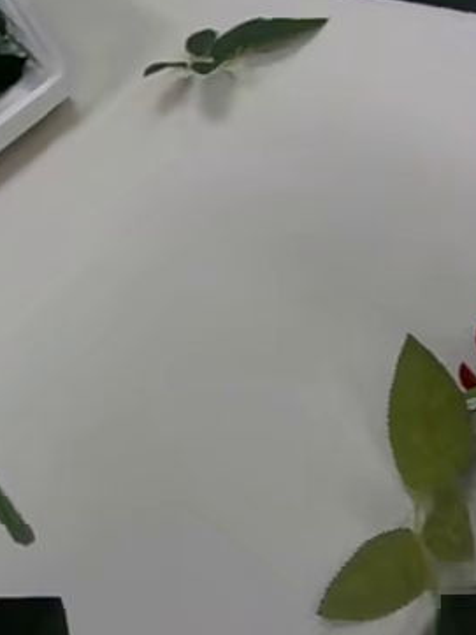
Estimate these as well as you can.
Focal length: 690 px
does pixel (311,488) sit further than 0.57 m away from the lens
no
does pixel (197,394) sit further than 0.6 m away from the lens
no
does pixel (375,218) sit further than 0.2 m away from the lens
yes
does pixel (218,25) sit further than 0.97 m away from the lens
no
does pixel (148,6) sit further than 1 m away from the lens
no
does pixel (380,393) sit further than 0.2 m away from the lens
yes
